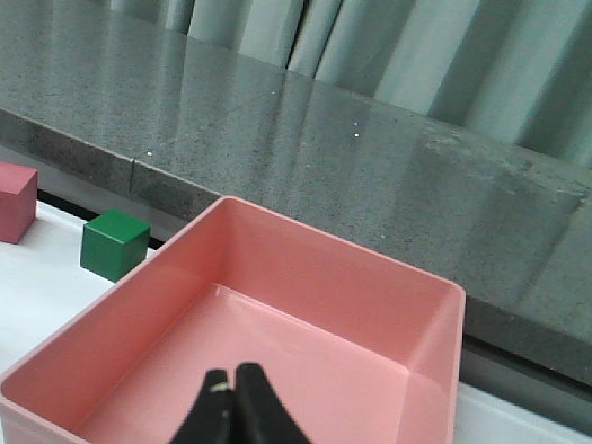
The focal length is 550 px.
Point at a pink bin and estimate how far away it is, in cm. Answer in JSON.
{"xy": [352, 331], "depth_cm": 54.5}
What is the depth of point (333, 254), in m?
0.52
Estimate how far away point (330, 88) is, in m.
1.06
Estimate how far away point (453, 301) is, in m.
0.49
